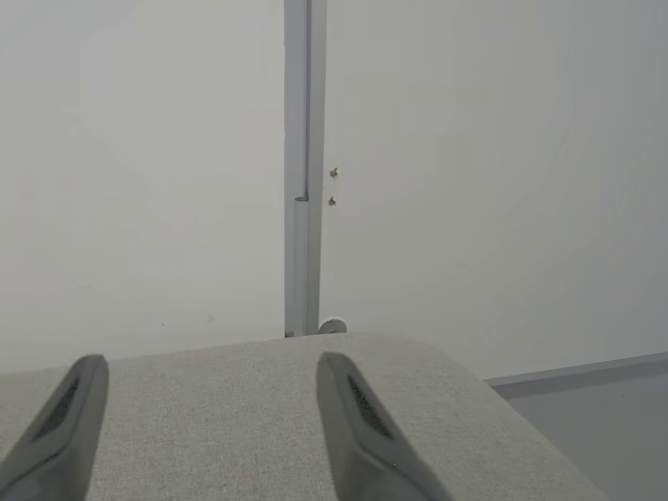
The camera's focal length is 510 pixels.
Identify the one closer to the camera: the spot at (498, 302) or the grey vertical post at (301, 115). The grey vertical post at (301, 115).
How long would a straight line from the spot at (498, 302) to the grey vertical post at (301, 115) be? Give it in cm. 48.2 cm.
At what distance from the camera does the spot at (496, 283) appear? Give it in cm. 91.4 cm.
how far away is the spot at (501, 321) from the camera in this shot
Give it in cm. 94.6 cm.
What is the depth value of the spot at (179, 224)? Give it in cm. 61.0 cm.
